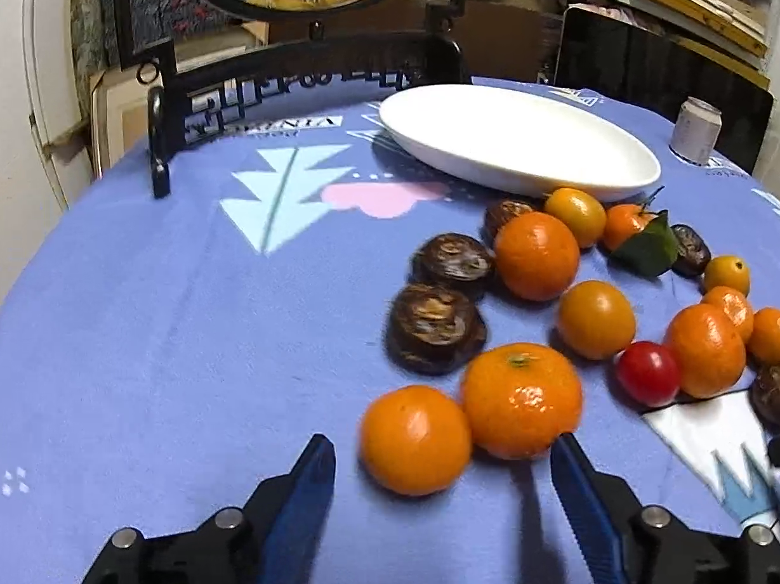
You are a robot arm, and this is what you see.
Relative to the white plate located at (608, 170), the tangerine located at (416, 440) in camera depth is closer.
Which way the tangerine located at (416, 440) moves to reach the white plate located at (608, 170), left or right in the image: right.
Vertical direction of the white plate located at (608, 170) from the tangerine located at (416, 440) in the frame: up
